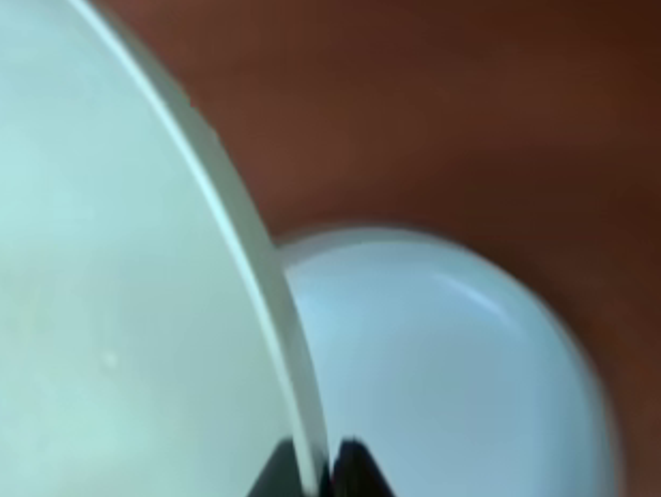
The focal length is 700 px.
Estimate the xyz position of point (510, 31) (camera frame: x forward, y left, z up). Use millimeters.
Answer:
(358, -94, 114)

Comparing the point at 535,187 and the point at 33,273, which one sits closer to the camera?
the point at 33,273

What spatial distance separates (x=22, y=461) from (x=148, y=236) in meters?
0.052

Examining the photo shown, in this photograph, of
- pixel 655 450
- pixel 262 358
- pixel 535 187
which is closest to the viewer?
pixel 262 358

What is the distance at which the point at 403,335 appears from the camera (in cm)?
31.3

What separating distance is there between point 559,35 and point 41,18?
31.3 cm

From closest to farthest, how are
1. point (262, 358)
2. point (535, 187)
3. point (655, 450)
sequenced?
point (262, 358)
point (655, 450)
point (535, 187)

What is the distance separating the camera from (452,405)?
1.003ft

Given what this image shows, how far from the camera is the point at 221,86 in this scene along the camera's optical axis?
0.358 metres

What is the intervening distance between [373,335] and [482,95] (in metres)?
0.135

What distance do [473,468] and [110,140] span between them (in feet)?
0.805

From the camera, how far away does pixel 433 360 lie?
31.0 centimetres

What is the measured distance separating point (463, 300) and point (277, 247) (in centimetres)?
9.0

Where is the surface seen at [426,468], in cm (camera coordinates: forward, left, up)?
(30.0, -4.1, -9.3)

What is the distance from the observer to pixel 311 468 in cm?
8.2

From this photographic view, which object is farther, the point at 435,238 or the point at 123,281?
the point at 435,238

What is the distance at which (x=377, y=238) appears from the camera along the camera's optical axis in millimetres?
329

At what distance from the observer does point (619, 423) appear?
305mm

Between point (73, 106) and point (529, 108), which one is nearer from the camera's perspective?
point (73, 106)

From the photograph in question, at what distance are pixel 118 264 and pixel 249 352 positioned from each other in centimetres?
2.5

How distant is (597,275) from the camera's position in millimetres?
323

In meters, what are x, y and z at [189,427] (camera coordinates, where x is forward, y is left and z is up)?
(0.104, 0.021, -0.027)

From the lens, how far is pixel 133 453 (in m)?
0.110
